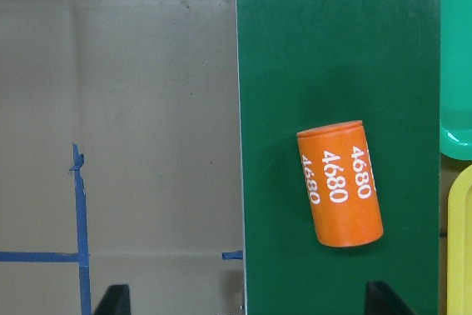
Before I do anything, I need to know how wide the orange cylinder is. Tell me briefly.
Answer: The orange cylinder has a width of 4.7 cm.
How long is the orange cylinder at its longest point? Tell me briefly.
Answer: The estimate for the length of the orange cylinder is 8.7 cm.
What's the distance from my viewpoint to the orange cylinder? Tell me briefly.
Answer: Along the camera's viewing axis, the orange cylinder is 26.3 cm out.
